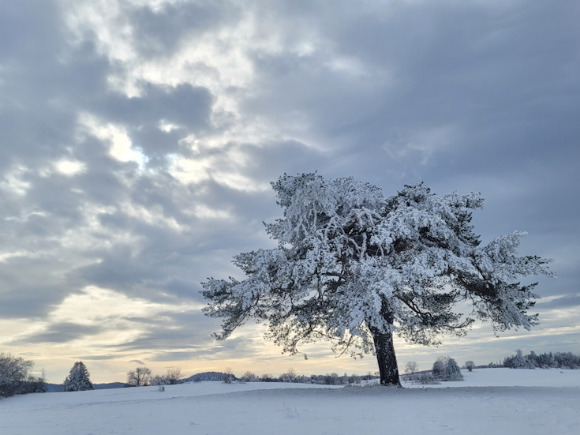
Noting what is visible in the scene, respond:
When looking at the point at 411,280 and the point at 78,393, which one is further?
the point at 78,393

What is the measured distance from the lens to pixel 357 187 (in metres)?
21.3

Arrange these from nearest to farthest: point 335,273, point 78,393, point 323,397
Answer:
point 323,397 → point 335,273 → point 78,393

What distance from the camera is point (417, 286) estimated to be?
17851 millimetres

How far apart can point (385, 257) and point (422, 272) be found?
8.37 ft

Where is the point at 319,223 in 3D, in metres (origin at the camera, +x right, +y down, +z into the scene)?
(1.57, 0.36, 21.40)

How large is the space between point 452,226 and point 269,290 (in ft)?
31.6

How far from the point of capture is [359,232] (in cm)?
2101

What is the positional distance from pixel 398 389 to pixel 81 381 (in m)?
51.9

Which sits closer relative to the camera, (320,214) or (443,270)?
(443,270)

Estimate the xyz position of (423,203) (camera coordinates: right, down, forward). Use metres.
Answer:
(6.70, -0.71, 20.28)

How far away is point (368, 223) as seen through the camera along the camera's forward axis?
19.9 metres

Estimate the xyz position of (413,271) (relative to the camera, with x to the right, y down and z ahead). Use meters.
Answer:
(5.26, 2.33, 17.10)

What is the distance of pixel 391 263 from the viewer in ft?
63.2

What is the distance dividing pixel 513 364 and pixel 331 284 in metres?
74.7

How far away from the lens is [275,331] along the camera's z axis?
70.9ft

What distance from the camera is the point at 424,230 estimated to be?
65.1 ft

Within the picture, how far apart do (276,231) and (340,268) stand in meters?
4.64

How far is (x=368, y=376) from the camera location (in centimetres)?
6066

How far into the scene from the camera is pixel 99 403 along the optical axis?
62.7 feet

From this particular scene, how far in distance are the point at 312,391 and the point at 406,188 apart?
38.6 feet

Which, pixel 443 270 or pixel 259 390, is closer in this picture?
pixel 443 270

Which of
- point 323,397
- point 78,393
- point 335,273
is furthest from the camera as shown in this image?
point 78,393
